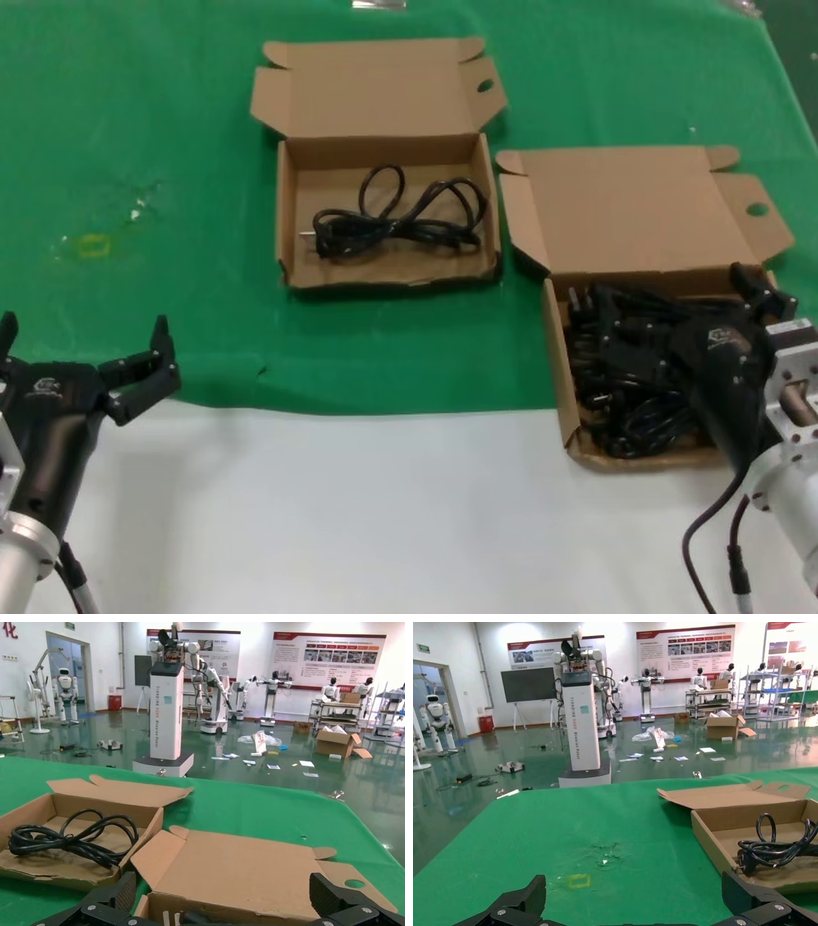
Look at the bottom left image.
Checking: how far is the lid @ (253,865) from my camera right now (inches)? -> 15.4 in
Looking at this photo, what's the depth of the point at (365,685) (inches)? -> 222.7 in
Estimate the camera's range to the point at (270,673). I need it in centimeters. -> 623.8 cm
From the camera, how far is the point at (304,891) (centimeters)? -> 33.8 cm
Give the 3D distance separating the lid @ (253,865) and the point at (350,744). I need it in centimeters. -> 448.1 cm
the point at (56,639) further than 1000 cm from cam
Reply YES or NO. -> NO
